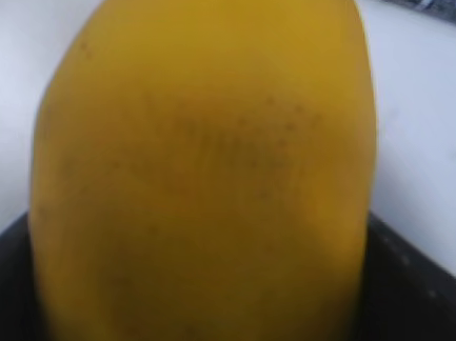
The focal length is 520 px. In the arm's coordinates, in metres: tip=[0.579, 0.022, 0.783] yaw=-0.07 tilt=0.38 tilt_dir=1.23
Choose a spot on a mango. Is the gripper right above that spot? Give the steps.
Mango: at (207, 152)
Spot straight below the gripper: (194, 238)
Error right in the image ≈ -0.004 m
Error up in the image ≈ 0.025 m
Image right, in the arm's axes = (cos(yaw), sin(yaw)) = (cos(-0.07), sin(-0.07)) = (0.998, -0.070)
Image up, in the arm's axes = (-sin(yaw), cos(yaw)) = (0.070, 0.998)
Move = error right * image right + error up * image up = -0.004 * (0.998, -0.070) + 0.025 * (0.070, 0.998) = (-0.002, 0.025) m
New position = tip + move = (0.579, 0.022) + (-0.002, 0.025) = (0.577, 0.047) m
Distance to move = sqrt((-0.002)^2 + 0.025^2) = 0.025 m
Lined up (within 0.02 m)? 0.025 >= 0.02, so no
